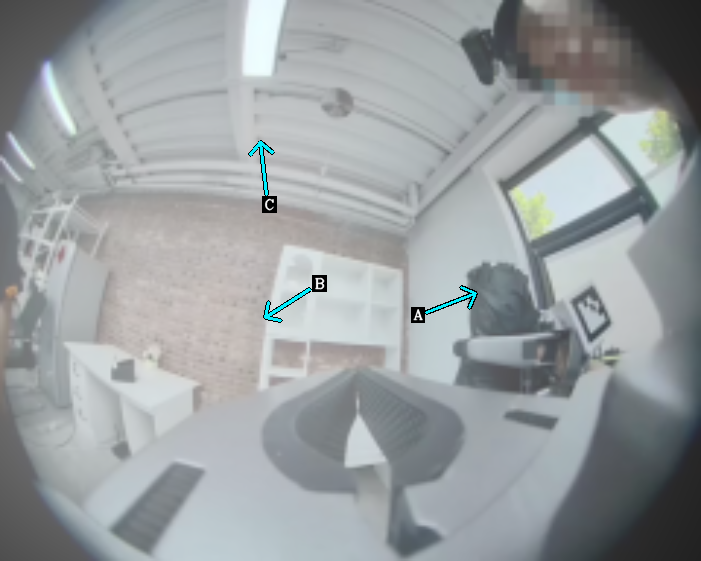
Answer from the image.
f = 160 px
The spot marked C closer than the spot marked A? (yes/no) No
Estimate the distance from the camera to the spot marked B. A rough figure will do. 1.3 m
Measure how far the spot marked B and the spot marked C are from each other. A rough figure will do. 1.7 m
